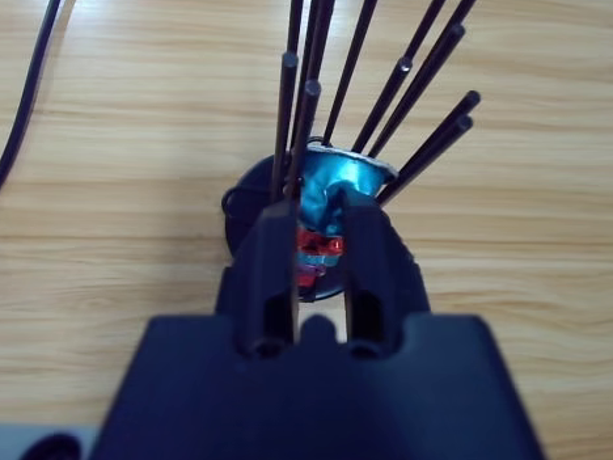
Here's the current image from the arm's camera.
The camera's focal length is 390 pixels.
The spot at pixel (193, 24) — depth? 31.0 cm
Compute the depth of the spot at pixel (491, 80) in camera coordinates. 33.0 cm
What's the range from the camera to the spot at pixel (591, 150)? 32.5 cm
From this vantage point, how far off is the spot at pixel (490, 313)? 28.3 cm
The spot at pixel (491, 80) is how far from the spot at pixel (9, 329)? 40.3 cm
